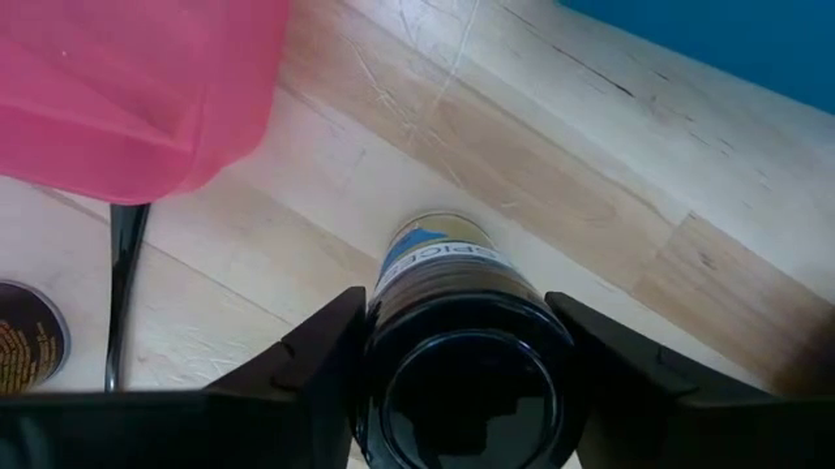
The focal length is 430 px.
**Question:** what's the side-to-side gap from the fingers to the pink tray located at (131, 90)
Measure in mm. Tell me briefly.
**Answer:** 122mm to the left.

**Question:** For alignment with the spoon located at (124, 282), is a left correction of the hand required? True or false?
**Answer:** True

**Question:** Sideways distance, fingertips to the dark-lidded jar located at (449, 306), in mm? Tell me briefly.
**Answer:** For the dark-lidded jar located at (449, 306): 5mm to the left.

**Question:** State the up/down offset of the pink tray located at (131, 90) from the gripper's pointing line in the end effector's frame. Measure in mm. Tell me briefly.
**Answer:** Go 52mm up.

**Question:** how far in front of the tool tip is the spoon located at (124, 282), along the approach
Measure in mm. Tell me briefly.
**Answer:** 64mm along the approach axis.

